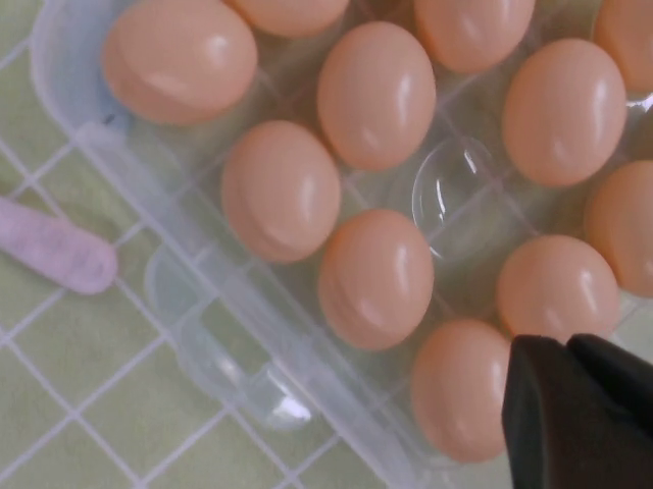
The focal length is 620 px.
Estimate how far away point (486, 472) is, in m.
0.274
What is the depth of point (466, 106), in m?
0.263
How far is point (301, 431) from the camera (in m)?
0.269
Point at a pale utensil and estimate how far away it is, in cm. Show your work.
Location: (55, 251)
Opposite edges: (37, 272), (68, 220)
Apparent size = sqrt((68 - 37)^2 + (272 - 220)^2) = 61 px
Actual size: about 2.6 cm
Distance = focal length * actual size / apparent size = 620 * 2.6 / 61 = 26.4 cm
